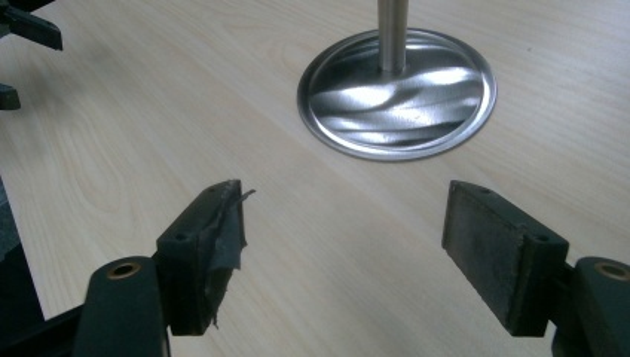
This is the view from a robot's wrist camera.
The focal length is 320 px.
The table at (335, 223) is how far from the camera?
approx. 19.8 centimeters
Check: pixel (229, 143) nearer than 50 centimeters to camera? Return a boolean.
true
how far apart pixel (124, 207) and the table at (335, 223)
approx. 15.5 centimeters
